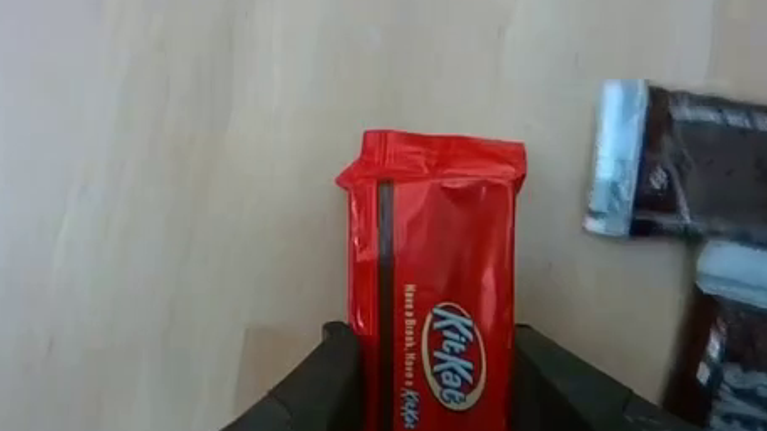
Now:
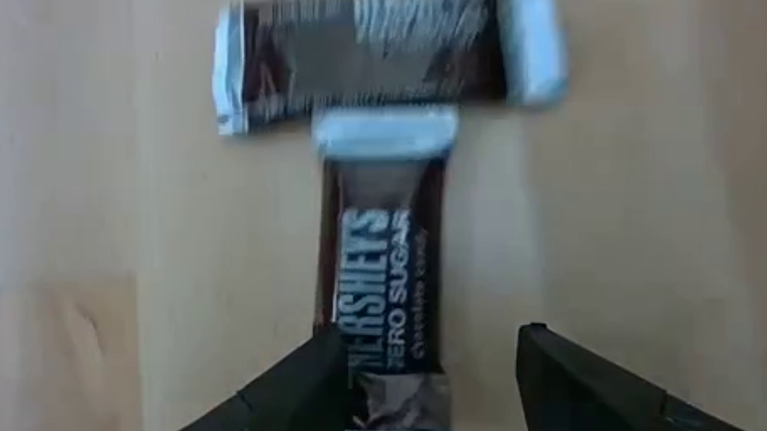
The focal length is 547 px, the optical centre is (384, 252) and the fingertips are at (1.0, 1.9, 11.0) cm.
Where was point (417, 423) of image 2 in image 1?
out of view
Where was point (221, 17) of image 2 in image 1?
[608, 93]
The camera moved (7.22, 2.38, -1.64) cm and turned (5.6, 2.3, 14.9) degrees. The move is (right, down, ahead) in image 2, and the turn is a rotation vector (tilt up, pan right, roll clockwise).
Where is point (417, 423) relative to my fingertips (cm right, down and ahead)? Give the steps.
In image 1: out of view, so can't triangulate
Depth by eye ≈ 10.9 cm
Right of the camera = (x - centre x) × depth / focal length = (417 - 384) × 10.9 / 547 = 0.7 cm
Down from the camera = (y - centre y) × depth / focal length = (423 - 252) × 10.9 / 547 = 3.4 cm
Offset = (right, down, depth) - fingertips = (0.7, 3.4, 10.9) - (1.0, 1.9, 11.0) = (-0.3, 1.5, -0.1) cm
If I closed now, would that point be between the fingertips? maybe
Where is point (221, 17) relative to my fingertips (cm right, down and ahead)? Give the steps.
In image 1: (608, 93)
Lens distortion: small
Without the rotation = (608, 93) rotated by (-5.6, -2.3, -14.9) degrees = (538, 104)
Parallax in x = 538 - 221 = 317 px
Pixels from centre = 538 - 384 = 154 px
Depth = (focal length × move right - pixels from centre × move ahead) / parallax = (547 × 7.22 - 154 × (-1.64)) / 317 = (3949.34 - (-252.56)) / 317 = 4201.9 / 317 = 13.3 cm
Right of the camera = (x - centre x) × depth / focal length = (221 - 384) × 13.3 / 547 = -4.0 cm
Down from the camera = (y - centre y) × depth / focal length = (17 - 252) × 13.3 / 547 = -5.7 cm
Offset = (right, down, depth) - fingertips = (-4.0, -5.7, 13.3) - (1.0, 1.9, 11.0) = (-5.0, -7.6, 2.3) cm
If I closed now, would that point be between the fingertips? no
